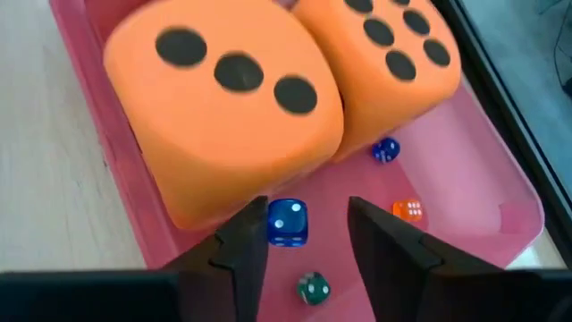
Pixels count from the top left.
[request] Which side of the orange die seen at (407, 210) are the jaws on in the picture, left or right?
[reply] Left.
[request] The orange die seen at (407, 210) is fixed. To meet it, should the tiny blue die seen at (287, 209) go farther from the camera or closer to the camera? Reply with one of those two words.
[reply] Farther.
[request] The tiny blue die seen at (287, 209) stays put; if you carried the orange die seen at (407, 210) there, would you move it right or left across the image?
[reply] Left.
